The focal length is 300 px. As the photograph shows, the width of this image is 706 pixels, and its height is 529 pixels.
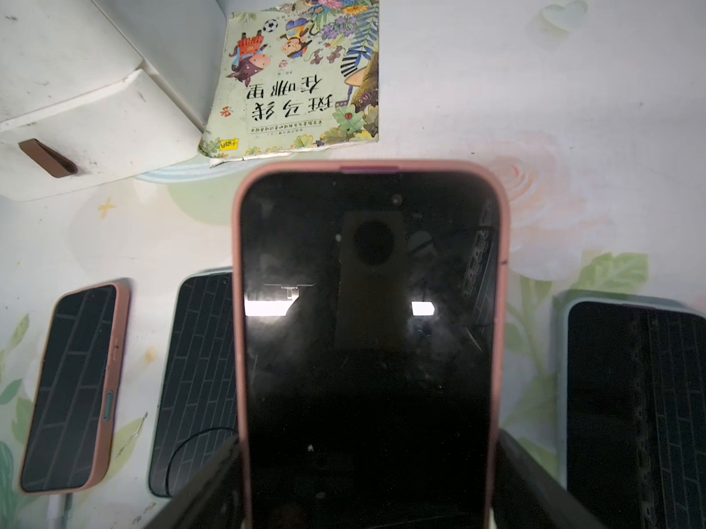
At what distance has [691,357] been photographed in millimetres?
152

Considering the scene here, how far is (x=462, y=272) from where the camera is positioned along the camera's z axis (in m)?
0.08

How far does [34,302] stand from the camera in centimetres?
30.6

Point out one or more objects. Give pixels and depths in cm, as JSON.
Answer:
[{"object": "phone", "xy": [366, 343], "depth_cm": 7.8}]

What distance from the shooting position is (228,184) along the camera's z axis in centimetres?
29.2

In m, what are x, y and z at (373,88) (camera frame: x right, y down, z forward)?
(0.020, -0.153, 0.283)

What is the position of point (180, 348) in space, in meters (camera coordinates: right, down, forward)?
(-0.134, 0.061, 0.232)

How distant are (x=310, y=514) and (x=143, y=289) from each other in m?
0.27

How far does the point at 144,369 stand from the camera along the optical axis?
24.7 centimetres

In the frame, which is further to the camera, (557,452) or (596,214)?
(596,214)

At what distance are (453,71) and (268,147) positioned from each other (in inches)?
7.14

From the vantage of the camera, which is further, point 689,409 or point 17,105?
point 17,105

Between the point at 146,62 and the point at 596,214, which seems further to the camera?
the point at 146,62

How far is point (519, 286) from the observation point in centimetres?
19.5

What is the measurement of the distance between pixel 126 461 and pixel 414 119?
1.133ft

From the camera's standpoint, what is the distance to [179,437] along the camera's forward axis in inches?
8.27

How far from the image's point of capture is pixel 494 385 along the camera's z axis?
0.252 feet

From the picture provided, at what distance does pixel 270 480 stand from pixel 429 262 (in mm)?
69
